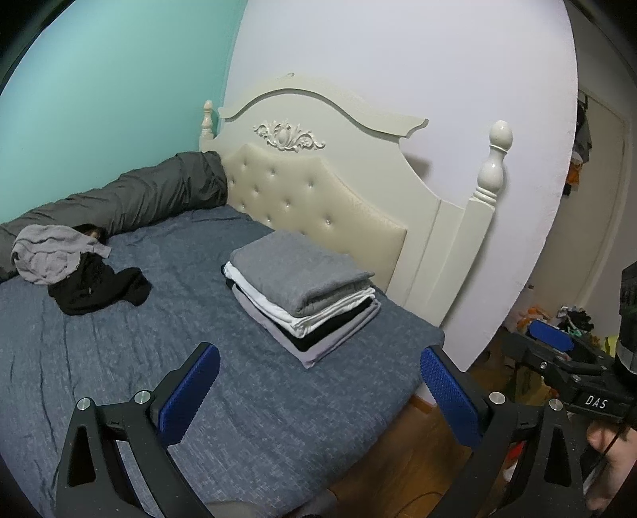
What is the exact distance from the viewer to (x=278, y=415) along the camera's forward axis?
14.77 inches

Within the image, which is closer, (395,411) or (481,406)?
(481,406)

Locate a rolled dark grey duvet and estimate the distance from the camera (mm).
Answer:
[139, 195], 832 mm

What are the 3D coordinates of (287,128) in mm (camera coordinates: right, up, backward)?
(-113, 499, -750)

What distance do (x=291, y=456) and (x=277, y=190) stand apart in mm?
822

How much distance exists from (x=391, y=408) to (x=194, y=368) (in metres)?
0.45

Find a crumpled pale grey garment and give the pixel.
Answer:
(52, 255)

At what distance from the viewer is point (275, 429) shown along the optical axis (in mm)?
351

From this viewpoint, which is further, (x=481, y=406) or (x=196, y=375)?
(x=196, y=375)

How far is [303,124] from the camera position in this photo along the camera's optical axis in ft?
2.31

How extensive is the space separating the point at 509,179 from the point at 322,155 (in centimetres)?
55.2

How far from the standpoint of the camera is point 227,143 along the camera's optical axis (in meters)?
1.01

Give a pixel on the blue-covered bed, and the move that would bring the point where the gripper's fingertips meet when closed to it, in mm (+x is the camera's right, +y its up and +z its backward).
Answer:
(120, 358), offset (-460, -169, -266)

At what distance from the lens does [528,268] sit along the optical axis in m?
0.48

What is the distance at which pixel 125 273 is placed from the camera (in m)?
0.54

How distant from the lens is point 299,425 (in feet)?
1.19

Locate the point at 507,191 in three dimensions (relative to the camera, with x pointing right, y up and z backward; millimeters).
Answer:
(485, 202, -469)

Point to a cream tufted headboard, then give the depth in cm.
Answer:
(319, 199), 75.6 cm

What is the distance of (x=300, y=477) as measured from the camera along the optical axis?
28.2cm

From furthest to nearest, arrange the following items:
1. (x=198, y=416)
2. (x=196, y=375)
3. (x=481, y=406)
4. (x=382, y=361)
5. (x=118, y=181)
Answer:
(x=118, y=181), (x=382, y=361), (x=198, y=416), (x=196, y=375), (x=481, y=406)

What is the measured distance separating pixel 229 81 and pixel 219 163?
58.0 centimetres
